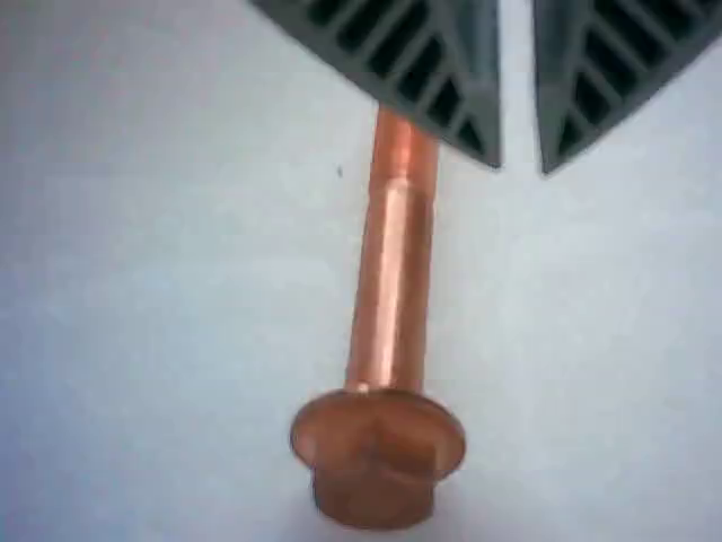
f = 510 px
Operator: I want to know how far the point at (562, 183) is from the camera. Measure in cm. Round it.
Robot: Roughly 15cm.
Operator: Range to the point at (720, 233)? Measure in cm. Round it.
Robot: Roughly 14cm.
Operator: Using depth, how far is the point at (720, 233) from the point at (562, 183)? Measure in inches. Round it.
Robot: Roughly 2in.
